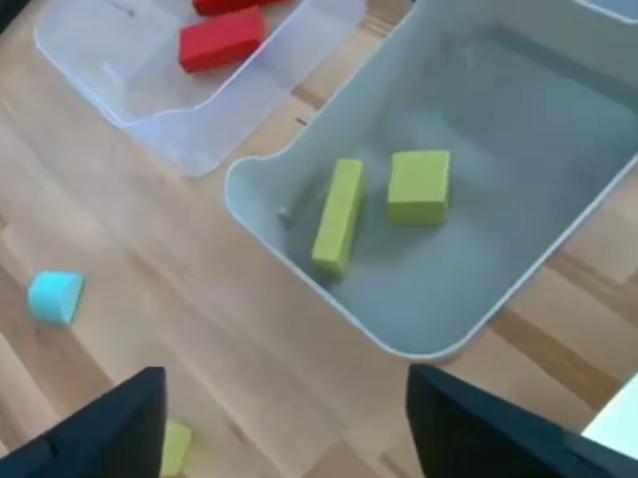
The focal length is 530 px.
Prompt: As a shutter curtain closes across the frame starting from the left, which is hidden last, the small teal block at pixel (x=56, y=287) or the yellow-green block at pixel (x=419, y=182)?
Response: the yellow-green block

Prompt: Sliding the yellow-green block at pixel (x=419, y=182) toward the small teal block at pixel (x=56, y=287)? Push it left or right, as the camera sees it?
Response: left

